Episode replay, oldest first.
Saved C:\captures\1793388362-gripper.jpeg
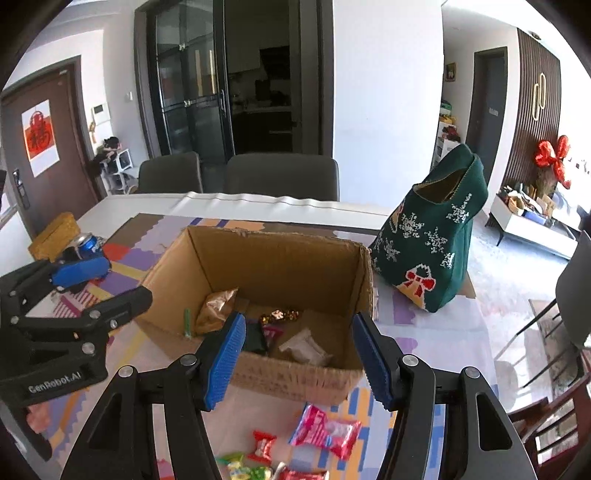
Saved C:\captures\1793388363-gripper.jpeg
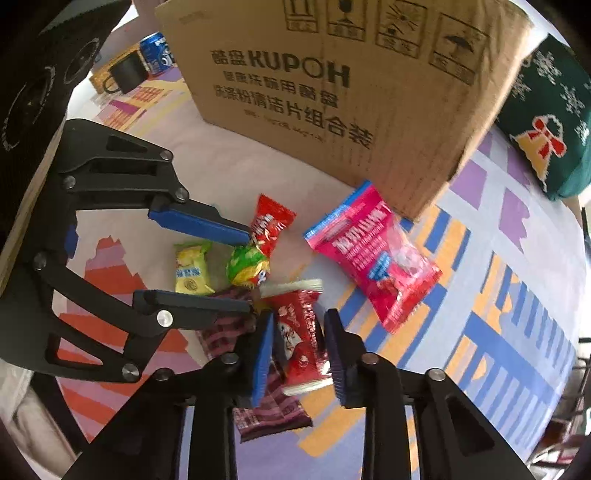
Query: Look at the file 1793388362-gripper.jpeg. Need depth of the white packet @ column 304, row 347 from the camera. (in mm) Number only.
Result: 283
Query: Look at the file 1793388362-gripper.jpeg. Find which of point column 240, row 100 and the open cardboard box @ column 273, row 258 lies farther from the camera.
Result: point column 240, row 100
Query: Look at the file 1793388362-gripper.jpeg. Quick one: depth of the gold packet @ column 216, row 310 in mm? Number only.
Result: 300
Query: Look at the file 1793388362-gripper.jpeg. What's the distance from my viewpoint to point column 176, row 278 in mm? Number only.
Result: 262
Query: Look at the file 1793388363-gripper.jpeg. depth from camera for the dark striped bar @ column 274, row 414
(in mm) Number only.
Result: 105
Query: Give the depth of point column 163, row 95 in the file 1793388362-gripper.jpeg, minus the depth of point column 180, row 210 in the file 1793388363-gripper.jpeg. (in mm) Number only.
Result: 1162
